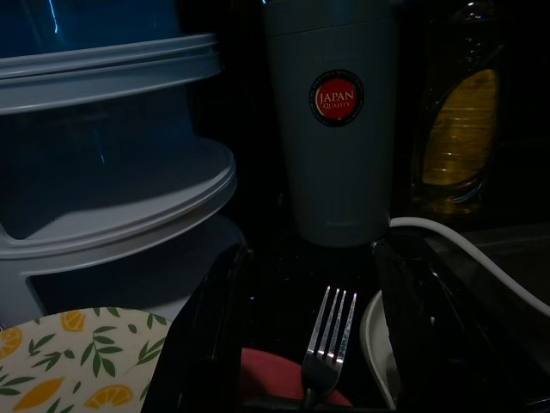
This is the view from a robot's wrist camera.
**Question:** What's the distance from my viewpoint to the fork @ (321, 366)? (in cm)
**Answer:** 21.3 cm

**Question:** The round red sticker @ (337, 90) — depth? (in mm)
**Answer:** 282 mm

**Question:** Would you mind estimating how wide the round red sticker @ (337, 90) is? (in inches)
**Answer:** 1.7 in

